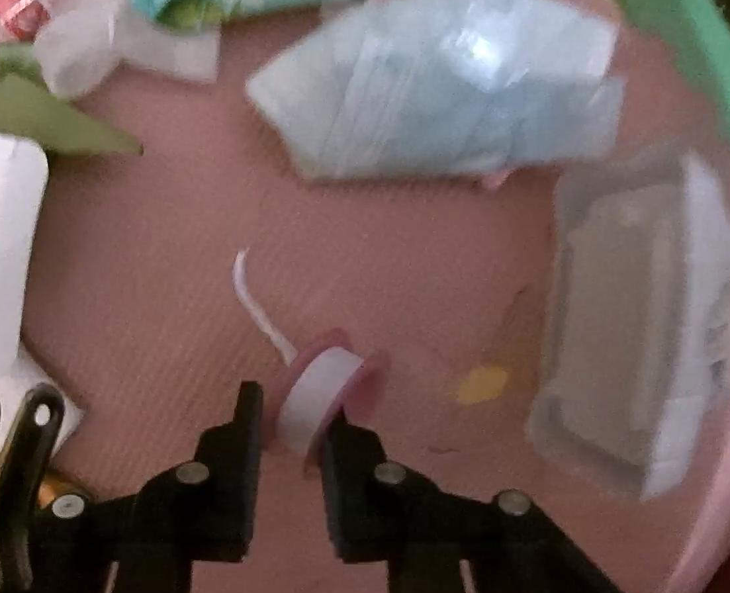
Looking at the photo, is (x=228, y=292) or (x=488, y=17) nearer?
(x=488, y=17)

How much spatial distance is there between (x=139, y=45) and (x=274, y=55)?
53mm

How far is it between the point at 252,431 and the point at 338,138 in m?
0.09

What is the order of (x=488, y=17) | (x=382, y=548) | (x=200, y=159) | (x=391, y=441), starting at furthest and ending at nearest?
(x=391, y=441)
(x=200, y=159)
(x=488, y=17)
(x=382, y=548)

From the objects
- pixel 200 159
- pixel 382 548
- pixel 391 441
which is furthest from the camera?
pixel 391 441

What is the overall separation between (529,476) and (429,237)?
0.401 feet

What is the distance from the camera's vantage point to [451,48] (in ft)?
0.33

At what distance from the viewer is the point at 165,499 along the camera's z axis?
0.06 meters

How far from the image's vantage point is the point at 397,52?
0.10m

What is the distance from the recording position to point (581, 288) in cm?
17.0

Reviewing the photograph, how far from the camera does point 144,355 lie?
0.435ft

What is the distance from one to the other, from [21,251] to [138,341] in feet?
0.19

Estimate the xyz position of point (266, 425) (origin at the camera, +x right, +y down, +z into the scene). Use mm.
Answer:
(-26, 35, 104)

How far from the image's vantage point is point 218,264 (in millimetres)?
137

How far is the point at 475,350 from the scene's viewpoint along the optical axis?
15.9 cm

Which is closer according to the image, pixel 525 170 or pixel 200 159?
pixel 200 159

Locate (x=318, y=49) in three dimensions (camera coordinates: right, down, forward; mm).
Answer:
(-11, -73, 104)

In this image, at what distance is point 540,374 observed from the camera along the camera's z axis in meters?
0.17

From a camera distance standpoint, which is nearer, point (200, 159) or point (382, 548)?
point (382, 548)

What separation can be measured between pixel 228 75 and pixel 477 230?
114mm

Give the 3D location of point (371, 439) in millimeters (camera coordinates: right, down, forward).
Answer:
(2, 35, 95)

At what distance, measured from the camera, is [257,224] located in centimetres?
13.9

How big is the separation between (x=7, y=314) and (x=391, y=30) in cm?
14.2
